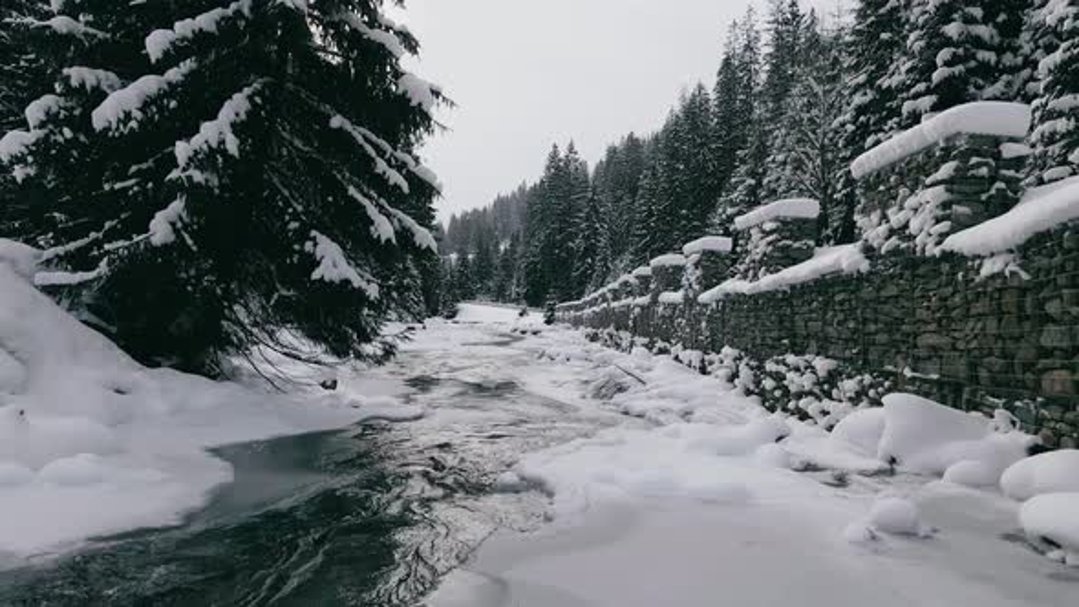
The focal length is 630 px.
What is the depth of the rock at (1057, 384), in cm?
445.3
